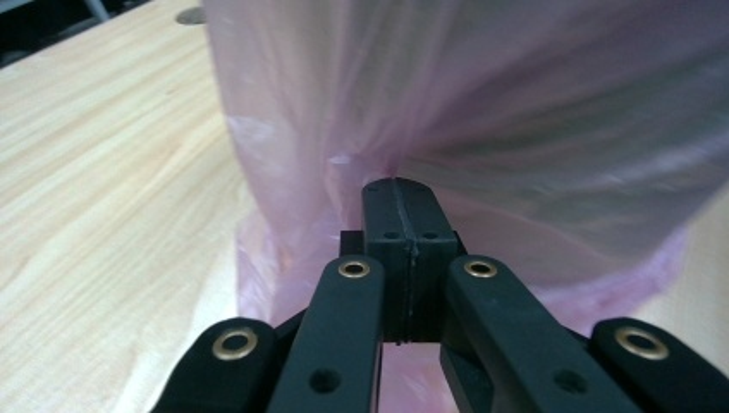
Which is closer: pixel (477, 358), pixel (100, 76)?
Pixel (477, 358).
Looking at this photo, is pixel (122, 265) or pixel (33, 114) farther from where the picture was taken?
Pixel (33, 114).
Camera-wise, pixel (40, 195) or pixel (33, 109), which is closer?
Pixel (40, 195).
